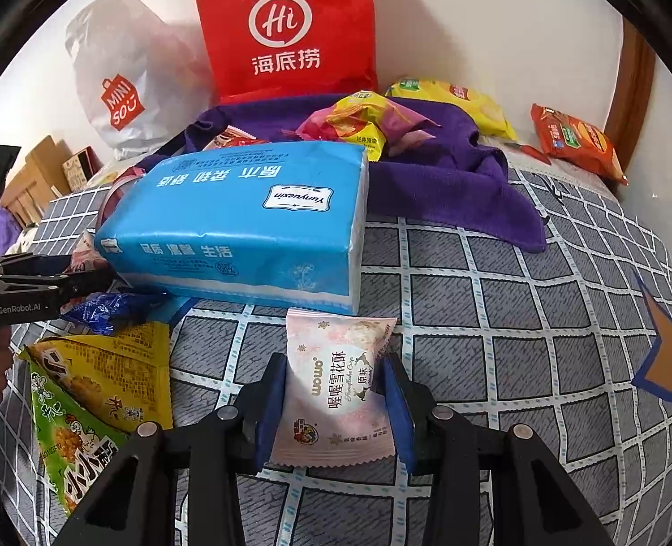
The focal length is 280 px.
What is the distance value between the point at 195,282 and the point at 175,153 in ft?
0.767

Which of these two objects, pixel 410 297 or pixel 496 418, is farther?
pixel 410 297

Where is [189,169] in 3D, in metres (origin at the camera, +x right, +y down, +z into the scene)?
(-0.085, -0.062, 0.137)

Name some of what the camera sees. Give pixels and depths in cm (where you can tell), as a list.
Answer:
- yellow-green bag (92,407)
- purple towel (455,178): 15.8 cm
- blue tissue pack (240,227): 10.4 cm
- pale pink snack packet (337,389): 9.9 cm
- red bag (285,39)

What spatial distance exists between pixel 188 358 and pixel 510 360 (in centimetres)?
16.9

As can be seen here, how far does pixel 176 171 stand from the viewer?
0.139 meters

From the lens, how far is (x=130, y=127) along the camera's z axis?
0.310 metres

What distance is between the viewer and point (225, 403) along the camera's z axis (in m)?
0.112

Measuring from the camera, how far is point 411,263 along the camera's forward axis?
15.9 cm

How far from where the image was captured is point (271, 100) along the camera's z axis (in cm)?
31.5

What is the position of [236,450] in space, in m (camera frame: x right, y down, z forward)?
(-0.027, 0.048, 0.061)

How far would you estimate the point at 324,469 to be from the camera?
0.092m

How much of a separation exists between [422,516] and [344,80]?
40.2 cm

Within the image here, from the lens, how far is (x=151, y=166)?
0.735ft

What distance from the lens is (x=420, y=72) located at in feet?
1.120

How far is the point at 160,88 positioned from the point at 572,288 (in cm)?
52.0

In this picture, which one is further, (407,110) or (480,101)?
(480,101)

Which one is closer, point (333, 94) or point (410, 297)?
point (410, 297)
